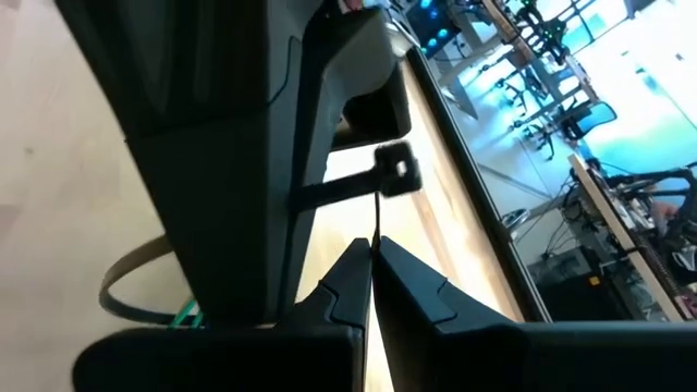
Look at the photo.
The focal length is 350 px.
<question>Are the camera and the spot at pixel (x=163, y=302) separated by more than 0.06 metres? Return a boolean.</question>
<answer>True</answer>
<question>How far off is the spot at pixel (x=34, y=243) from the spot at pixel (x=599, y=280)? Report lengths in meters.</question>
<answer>2.56 metres</answer>
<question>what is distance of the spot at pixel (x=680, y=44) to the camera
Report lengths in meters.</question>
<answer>3.24 metres</answer>
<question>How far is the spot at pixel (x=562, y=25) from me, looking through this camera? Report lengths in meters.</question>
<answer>3.46 metres</answer>
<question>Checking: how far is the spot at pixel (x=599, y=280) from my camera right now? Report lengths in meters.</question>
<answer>2.08 metres</answer>
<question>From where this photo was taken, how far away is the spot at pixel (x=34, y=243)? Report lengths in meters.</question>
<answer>0.13 metres</answer>
